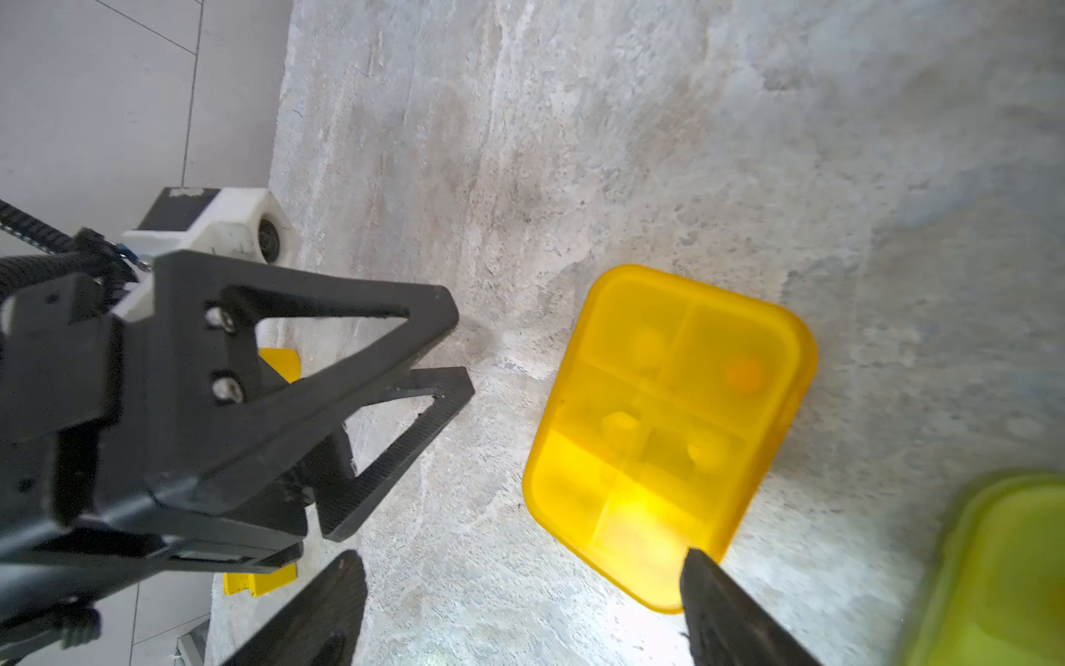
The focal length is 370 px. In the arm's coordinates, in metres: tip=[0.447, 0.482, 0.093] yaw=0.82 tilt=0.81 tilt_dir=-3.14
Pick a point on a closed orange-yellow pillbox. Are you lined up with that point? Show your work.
Closed orange-yellow pillbox: pixel (669, 432)
Spot straight below the gripper: (591, 518)
Gap right in the picture ≈ 0.027 m
Gap up in the picture ≈ 0.029 m
Picture right, in the arm's axes = (cos(yaw), sin(yaw)) = (cos(0.82), sin(0.82)) = (0.682, 0.731)
Picture up, in the arm's axes = (-sin(yaw), cos(yaw)) = (-0.731, 0.682)
Move = gap right × picture right + gap up × picture up = 0.027 × (0.682, 0.731) + 0.029 × (-0.731, 0.682) = (-0.003, 0.040) m
Target = tip + move = (0.447, 0.482) + (-0.003, 0.040) = (0.444, 0.522) m
Length of the move = √((-0.003)² + 0.040²) = 0.040 m
Lined up (within 0.02 m)? 0.040 ≥ 0.02, so no
